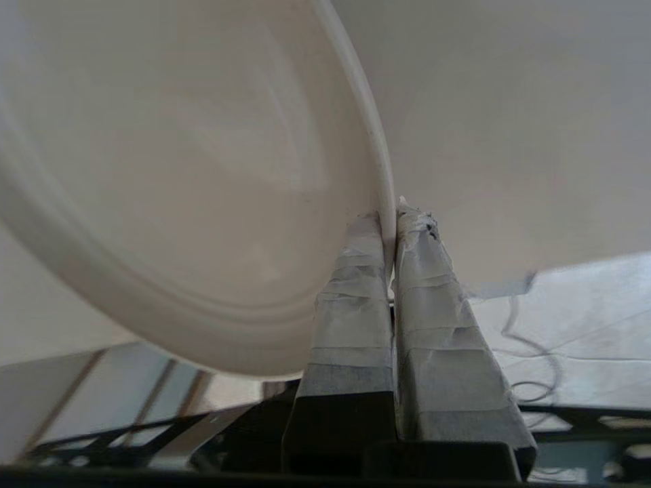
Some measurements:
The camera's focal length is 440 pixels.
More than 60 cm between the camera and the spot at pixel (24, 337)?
no

